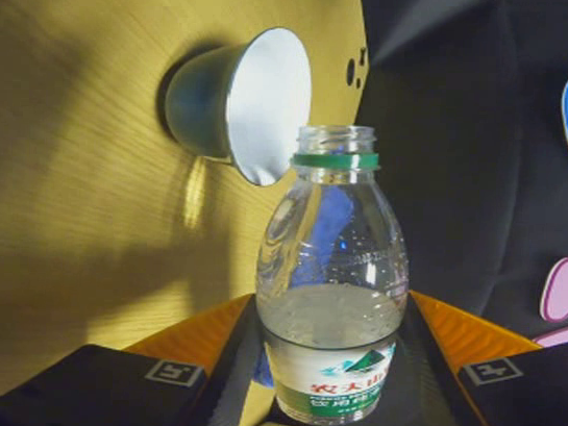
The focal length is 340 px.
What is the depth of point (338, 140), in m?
0.12
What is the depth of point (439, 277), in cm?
61.7
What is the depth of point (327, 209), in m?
0.12
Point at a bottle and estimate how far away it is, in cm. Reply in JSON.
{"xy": [331, 272], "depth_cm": 11.3}
